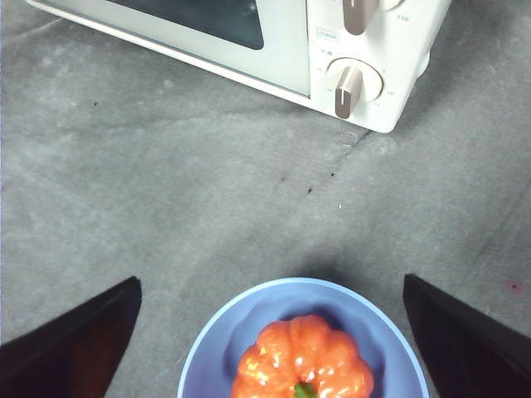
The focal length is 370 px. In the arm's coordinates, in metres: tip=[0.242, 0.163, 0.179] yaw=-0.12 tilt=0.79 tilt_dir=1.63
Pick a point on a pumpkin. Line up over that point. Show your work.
Pumpkin: at (303, 361)
Going straight down, the gripper lands at: (302, 318)
Offset right in the image ~ 0.000 m
Offset up in the image ~ -0.022 m
Image right, in the arm's axes = (cos(yaw), sin(yaw)) = (cos(-0.12), sin(-0.12)) = (0.993, -0.120)
Image up, in the arm's axes = (-sin(yaw), cos(yaw)) = (0.120, 0.993)
Move = offset right * image right + offset up * image up = 0.000 * (0.993, -0.120) + (-0.022) * (0.120, 0.993) = (-0.003, -0.022) m
Goal = tip + move = (0.242, 0.163) + (-0.003, -0.022) = (0.239, 0.141) m
Distance to move = sqrt((-0.003)**2 + (-0.022)**2) = 0.022 m
Already lined up (within 0.02 m)? 0.022 >= 0.02, so no
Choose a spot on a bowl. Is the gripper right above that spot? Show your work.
Bowl: at (348, 303)
Going straight down, the gripper lands at: (302, 318)
Offset right in the image ~ 0.027 m
Offset up in the image ~ 0.009 m
Image right, in the arm's axes = (cos(yaw), sin(yaw)) = (cos(-0.12), sin(-0.12)) = (0.993, -0.120)
Image up, in the arm's axes = (-sin(yaw), cos(yaw)) = (0.120, 0.993)
Move = offset right * image right + offset up * image up = 0.027 * (0.993, -0.120) + 0.009 * (0.120, 0.993) = (0.028, 0.006) m
Goal = tip + move = (0.242, 0.163) + (0.028, 0.006) = (0.270, 0.169) m
Distance to move = sqrt(0.028**2 + 0.006**2) = 0.029 m
Lined up (within 0.02 m)? 0.029 >= 0.02, so no
